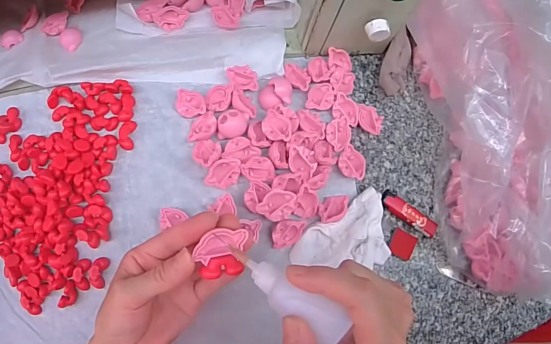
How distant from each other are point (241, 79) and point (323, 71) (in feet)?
0.30

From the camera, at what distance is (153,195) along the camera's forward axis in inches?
13.53

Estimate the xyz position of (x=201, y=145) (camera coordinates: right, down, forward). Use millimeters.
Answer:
(-73, -27, 358)

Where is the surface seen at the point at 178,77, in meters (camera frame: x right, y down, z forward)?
(-0.104, -0.103, 0.375)

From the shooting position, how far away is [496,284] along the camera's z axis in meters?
0.36

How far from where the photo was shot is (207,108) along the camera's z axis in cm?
36.5

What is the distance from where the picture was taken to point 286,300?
0.20 meters

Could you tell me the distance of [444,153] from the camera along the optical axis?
40.9cm

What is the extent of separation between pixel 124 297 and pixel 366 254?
0.24 m

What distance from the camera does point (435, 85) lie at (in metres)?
0.42

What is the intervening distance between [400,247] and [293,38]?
0.844ft

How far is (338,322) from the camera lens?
18.5 cm

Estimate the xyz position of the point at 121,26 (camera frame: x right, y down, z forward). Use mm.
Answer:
(-166, -163, 354)

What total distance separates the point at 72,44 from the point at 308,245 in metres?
0.34

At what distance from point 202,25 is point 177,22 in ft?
0.10

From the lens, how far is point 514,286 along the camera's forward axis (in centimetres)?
35.3

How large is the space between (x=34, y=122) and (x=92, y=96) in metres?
0.08

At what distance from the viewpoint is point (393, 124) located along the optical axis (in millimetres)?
408
